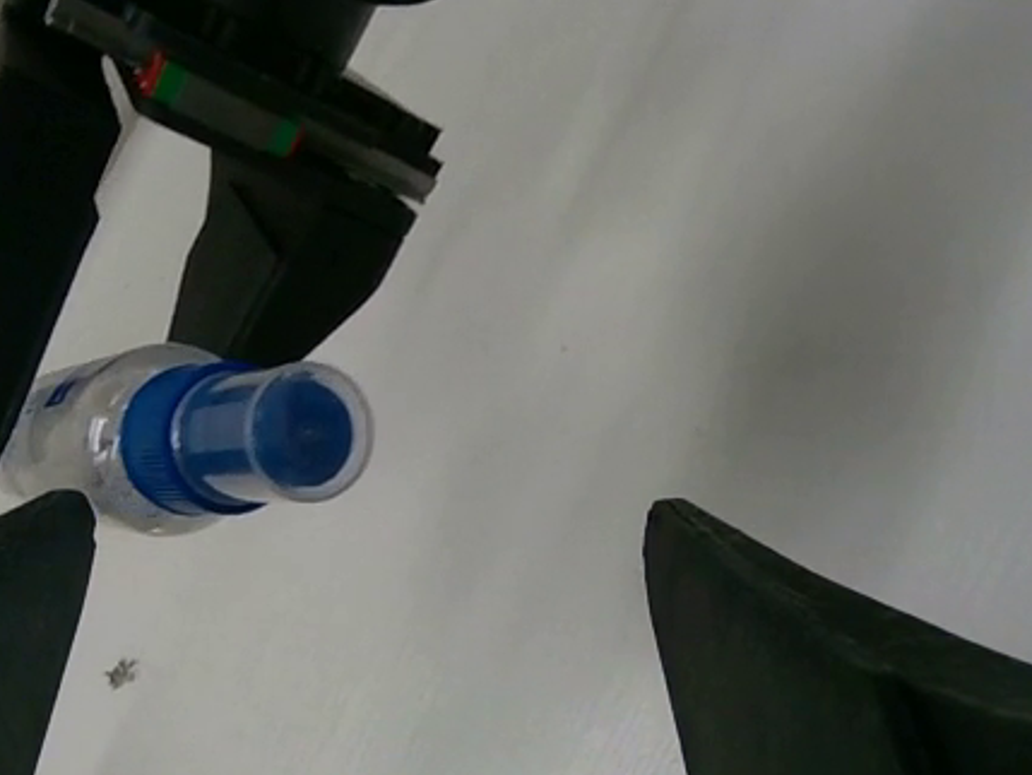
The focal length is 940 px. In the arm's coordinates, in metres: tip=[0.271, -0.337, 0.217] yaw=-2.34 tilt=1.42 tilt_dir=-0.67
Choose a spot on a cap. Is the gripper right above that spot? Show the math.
Cap: at (227, 436)
Spot straight below the gripper: (362, 514)
Error right in the picture ≈ 0.003 m
Error up in the picture ≈ -0.001 m
Picture right, in the arm's axes = (cos(yaw), sin(yaw)) = (cos(-2.34), sin(-2.34)) = (-0.696, -0.718)
Picture up, in the arm's axes = (-sin(yaw), cos(yaw)) = (0.718, -0.696)
Move = error right × picture right + error up × picture up = 0.003 × (-0.696, -0.718) + (-0.001) × (0.718, -0.696) = (-0.003, -0.001) m
Target = tip + move = (0.271, -0.337) + (-0.003, -0.001) = (0.268, -0.338) m
Length of the move = √((-0.003)² + (-0.001)²) = 0.003 m
Lined up (within 0.02 m)? 0.003 < 0.02, so yes
